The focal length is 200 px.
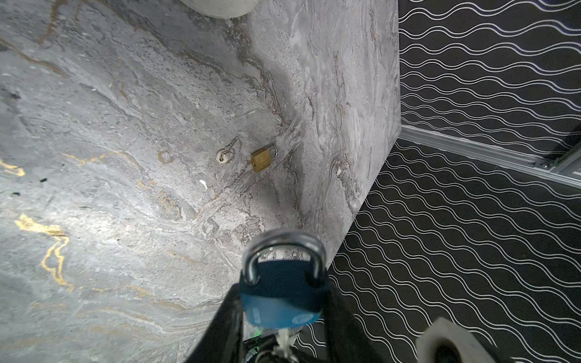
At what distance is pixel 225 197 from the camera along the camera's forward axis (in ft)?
0.842

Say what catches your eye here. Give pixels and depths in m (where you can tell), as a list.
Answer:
- brass padlock (261, 160): 0.267 m
- key (284, 341)
- blue padlock (283, 298): 0.078 m

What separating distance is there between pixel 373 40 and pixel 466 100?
0.363 m

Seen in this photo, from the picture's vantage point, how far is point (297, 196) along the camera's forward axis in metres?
0.378

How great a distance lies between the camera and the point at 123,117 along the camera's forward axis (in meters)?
0.156

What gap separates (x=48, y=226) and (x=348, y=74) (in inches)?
16.09

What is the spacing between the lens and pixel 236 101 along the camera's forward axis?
222mm

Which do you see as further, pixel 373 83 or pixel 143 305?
pixel 373 83

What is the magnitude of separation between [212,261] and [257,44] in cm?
25.9

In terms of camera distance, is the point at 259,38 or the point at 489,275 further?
the point at 489,275

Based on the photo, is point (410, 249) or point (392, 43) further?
point (410, 249)

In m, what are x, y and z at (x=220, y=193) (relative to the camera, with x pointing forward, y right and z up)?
(0.249, -0.080, -0.026)

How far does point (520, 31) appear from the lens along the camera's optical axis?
0.376 m

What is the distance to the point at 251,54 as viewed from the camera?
21.5cm

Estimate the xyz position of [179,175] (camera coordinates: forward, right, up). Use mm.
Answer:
(204, -107, -5)

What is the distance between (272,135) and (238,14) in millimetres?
131

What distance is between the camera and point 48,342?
6.77 inches

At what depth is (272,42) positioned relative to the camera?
0.228 metres
